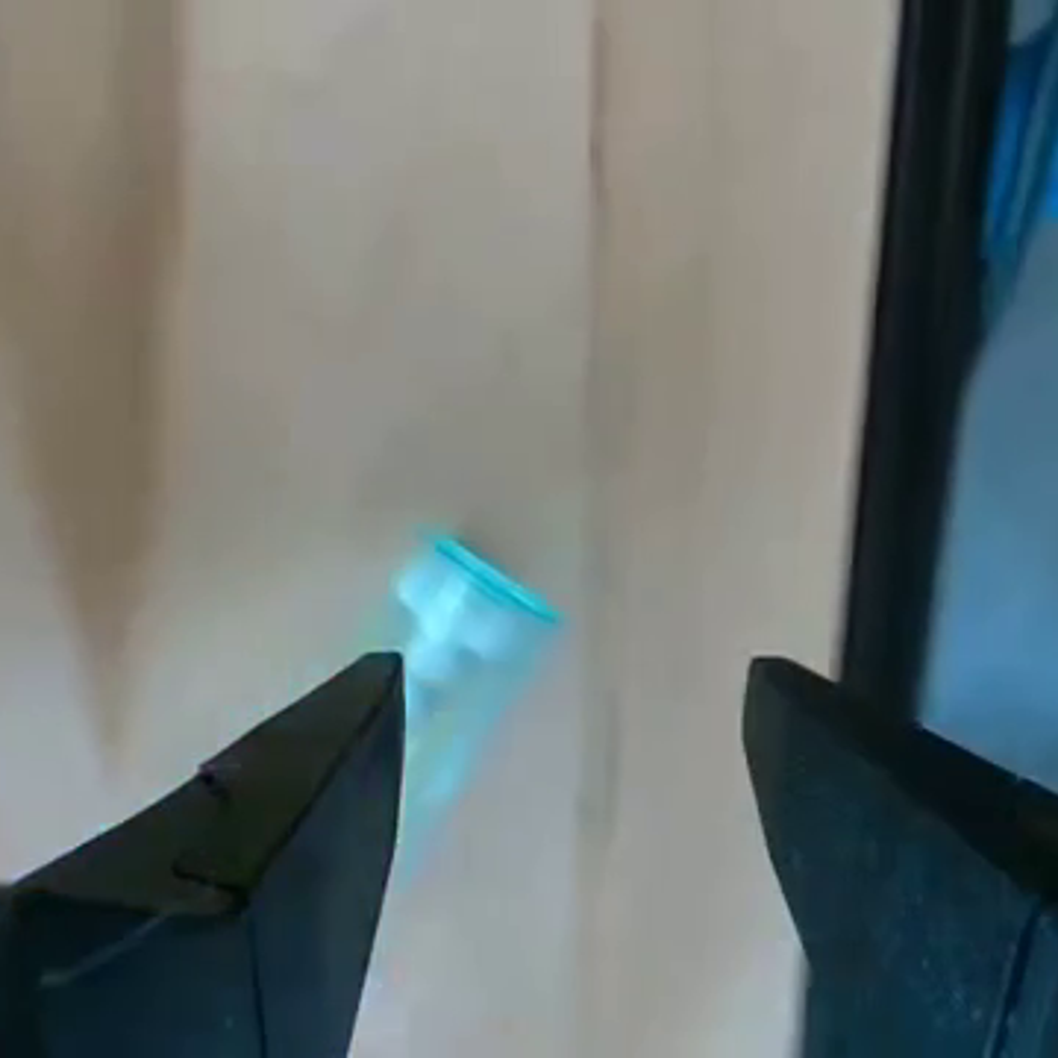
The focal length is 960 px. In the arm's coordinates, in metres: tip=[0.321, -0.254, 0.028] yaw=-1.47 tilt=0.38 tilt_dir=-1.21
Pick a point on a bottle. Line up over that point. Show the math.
Bottle: pixel (454, 636)
Spot straight below the gripper: (482, 603)
Offset right in the image ≈ -0.004 m
Offset up in the image ≈ -0.005 m
Image right, in the arm's axes = (cos(yaw), sin(yaw)) = (cos(-1.47), sin(-1.47)) = (0.101, -0.995)
Image up, in the arm's axes = (-sin(yaw), cos(yaw)) = (0.995, 0.101)
Move = offset right · image right + offset up · image up = -0.004 · (0.101, -0.995) + (-0.005) · (0.995, 0.101) = (-0.005, 0.003) m
New position = tip + move = (0.321, -0.254) + (-0.005, 0.003) = (0.316, -0.251) m
Length of the move = √((-0.005)² + 0.003²) = 0.006 m
Lined up before the move (within 0.02 m)? 0.006 < 0.02, so yes
